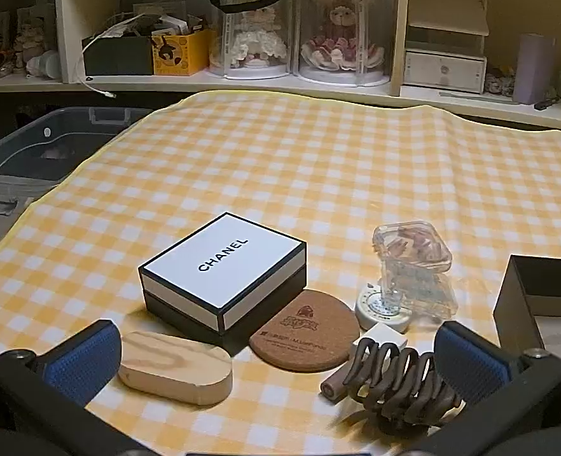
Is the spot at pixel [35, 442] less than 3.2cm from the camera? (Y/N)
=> N
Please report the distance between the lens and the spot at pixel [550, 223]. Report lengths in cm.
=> approximately 55.6cm
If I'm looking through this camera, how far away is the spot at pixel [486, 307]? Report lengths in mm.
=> approximately 441mm
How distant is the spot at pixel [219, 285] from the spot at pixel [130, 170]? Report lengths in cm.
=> approximately 31.2cm
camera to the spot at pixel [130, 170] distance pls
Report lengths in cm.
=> approximately 61.3cm
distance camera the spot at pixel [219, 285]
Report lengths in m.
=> approximately 0.370m
